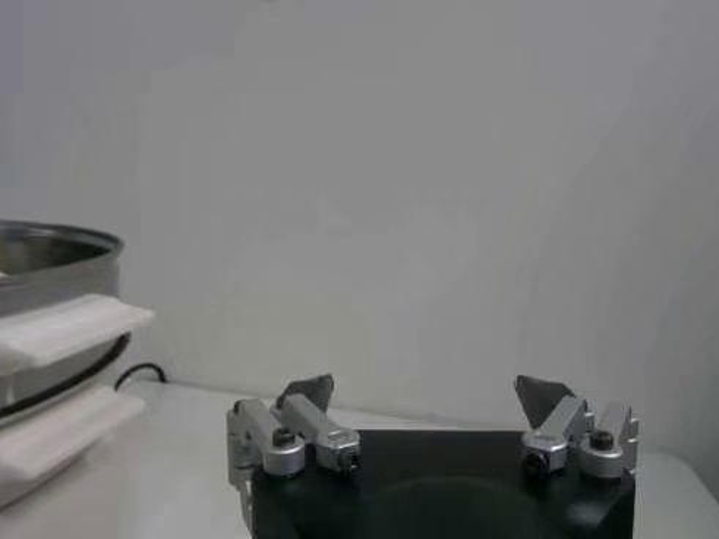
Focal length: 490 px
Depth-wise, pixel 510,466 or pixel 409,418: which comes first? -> Pixel 510,466
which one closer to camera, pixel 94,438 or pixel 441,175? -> Pixel 94,438
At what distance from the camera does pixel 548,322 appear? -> 0.509 m
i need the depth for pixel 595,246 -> 0.482 m
